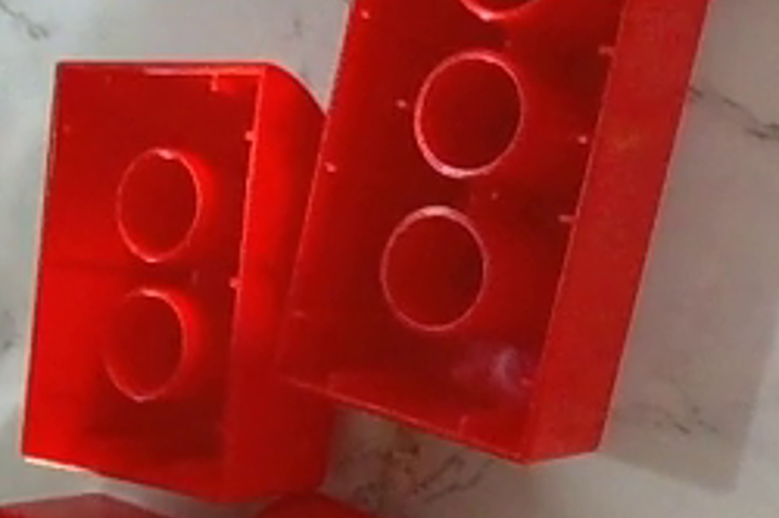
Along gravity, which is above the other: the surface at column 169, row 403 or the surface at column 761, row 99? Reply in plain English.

It's the surface at column 169, row 403.

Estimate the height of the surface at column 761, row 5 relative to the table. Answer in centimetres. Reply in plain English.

Its height is 0 cm.

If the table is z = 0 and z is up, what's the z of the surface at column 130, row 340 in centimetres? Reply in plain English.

Its height is 2 cm.

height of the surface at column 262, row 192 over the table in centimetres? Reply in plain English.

Its height is 2 cm.

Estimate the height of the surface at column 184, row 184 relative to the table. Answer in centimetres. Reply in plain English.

It's 2 cm up.

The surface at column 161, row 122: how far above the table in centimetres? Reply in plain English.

It's 2 cm up.

